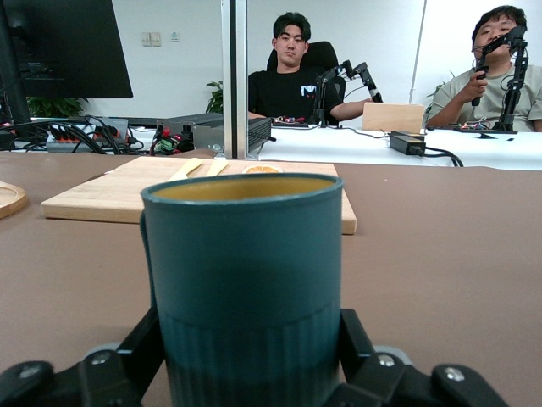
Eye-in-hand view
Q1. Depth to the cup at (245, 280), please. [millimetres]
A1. I'd say 95 millimetres.

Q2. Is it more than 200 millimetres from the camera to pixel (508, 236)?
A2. Yes

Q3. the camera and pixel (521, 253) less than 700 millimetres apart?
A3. Yes

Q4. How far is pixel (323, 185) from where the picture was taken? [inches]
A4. The camera is 5.4 inches from pixel (323, 185).

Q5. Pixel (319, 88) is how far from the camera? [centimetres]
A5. The camera is 129.3 centimetres from pixel (319, 88).

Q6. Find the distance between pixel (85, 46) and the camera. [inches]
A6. About 31.9 inches from the camera.

